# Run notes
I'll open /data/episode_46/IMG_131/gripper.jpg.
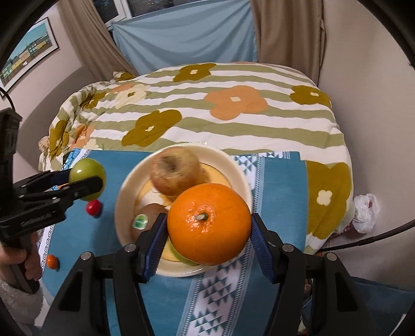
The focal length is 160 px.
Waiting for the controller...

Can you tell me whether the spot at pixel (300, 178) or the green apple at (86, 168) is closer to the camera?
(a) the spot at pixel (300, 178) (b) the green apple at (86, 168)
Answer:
(b) the green apple at (86, 168)
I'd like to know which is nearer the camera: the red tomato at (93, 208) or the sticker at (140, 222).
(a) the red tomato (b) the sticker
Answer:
(b) the sticker
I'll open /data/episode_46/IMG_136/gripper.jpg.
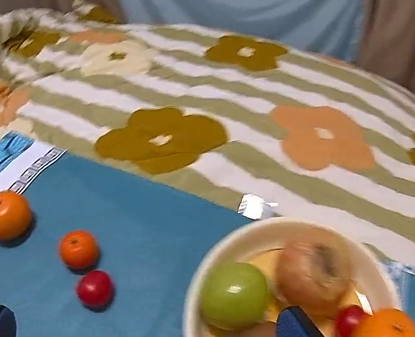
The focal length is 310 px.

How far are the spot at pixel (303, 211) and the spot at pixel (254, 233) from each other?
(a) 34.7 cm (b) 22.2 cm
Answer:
(a) 34.7 cm
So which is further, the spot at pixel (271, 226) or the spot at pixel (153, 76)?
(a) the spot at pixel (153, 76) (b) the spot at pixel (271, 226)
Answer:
(a) the spot at pixel (153, 76)
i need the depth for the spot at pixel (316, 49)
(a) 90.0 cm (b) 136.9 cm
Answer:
(b) 136.9 cm
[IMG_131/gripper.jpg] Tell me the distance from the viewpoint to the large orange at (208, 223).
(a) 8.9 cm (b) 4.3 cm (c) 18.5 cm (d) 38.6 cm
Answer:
(a) 8.9 cm
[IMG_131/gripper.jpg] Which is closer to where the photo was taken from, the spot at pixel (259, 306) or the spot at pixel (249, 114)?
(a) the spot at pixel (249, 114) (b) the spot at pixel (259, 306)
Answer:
(b) the spot at pixel (259, 306)
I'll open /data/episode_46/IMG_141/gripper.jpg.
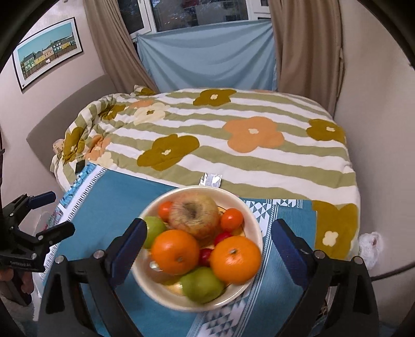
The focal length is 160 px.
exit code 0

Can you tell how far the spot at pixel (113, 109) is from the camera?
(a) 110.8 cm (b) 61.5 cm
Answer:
(a) 110.8 cm
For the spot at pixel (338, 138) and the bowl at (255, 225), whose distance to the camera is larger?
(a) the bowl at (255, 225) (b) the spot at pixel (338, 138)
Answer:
(b) the spot at pixel (338, 138)
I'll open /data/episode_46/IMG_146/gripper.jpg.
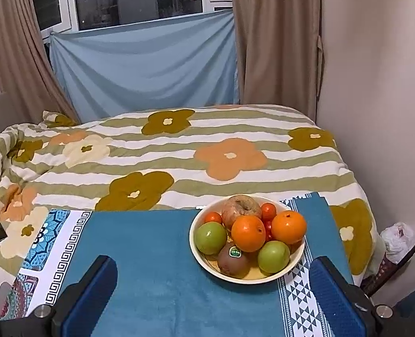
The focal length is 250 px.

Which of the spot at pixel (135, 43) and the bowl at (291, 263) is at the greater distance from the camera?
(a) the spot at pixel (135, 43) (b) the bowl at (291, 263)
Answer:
(a) the spot at pixel (135, 43)
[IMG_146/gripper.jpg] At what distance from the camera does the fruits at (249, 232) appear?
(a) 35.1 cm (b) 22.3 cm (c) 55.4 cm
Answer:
(a) 35.1 cm
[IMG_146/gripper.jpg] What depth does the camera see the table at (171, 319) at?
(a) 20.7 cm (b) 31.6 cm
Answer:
(b) 31.6 cm
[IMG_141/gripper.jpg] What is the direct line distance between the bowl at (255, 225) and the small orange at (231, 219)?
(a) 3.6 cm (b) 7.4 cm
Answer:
(a) 3.6 cm
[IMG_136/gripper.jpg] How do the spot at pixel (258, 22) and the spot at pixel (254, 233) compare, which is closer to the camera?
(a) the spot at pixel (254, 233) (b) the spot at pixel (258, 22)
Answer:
(a) the spot at pixel (254, 233)
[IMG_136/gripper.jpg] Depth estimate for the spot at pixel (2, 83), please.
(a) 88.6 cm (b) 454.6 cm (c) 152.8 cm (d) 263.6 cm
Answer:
(a) 88.6 cm
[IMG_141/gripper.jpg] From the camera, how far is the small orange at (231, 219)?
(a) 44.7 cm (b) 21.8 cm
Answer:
(b) 21.8 cm
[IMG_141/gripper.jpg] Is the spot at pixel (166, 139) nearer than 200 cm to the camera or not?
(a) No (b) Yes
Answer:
(b) Yes
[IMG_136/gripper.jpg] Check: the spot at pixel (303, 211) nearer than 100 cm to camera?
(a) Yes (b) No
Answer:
(a) Yes
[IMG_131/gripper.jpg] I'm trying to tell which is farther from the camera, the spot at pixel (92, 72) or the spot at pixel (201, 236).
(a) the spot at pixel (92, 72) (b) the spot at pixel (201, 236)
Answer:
(a) the spot at pixel (92, 72)
